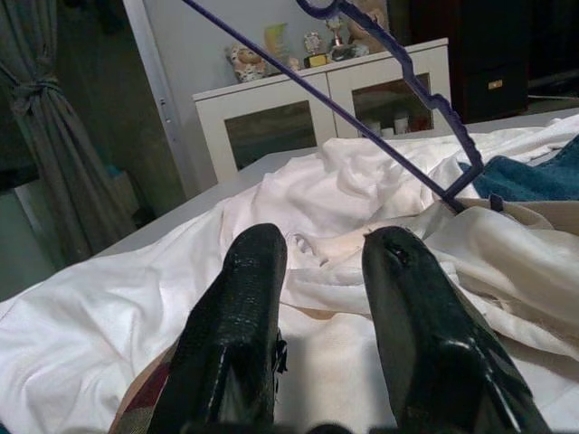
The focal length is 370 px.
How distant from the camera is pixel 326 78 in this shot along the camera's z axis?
1.01 meters

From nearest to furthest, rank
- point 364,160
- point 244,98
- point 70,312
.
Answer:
point 70,312 < point 364,160 < point 244,98

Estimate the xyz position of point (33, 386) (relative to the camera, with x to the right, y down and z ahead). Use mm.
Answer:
(-162, 103, 227)

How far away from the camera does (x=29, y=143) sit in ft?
3.74

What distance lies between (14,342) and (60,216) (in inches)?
43.30

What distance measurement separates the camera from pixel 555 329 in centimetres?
14.4

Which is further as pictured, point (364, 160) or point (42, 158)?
point (42, 158)

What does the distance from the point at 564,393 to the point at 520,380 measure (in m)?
0.10

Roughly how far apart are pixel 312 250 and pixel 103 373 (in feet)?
0.49

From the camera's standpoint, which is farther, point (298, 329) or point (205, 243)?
point (205, 243)

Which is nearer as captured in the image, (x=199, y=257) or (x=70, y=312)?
(x=70, y=312)

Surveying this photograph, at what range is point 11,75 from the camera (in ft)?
3.53

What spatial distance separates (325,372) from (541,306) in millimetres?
90

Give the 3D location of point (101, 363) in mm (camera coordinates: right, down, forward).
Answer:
(-116, 87, 220)

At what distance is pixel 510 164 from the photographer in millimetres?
374

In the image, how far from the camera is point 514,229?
0.16m

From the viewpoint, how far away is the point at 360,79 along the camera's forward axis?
1.02 metres

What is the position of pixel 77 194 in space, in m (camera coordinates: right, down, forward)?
(-0.711, -0.078, 1.193)

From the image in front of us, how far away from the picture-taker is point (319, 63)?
1.22 meters

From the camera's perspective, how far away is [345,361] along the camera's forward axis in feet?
0.51

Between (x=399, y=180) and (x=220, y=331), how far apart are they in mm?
388

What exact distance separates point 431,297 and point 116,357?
213mm

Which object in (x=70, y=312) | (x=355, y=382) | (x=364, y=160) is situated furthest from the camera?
(x=364, y=160)
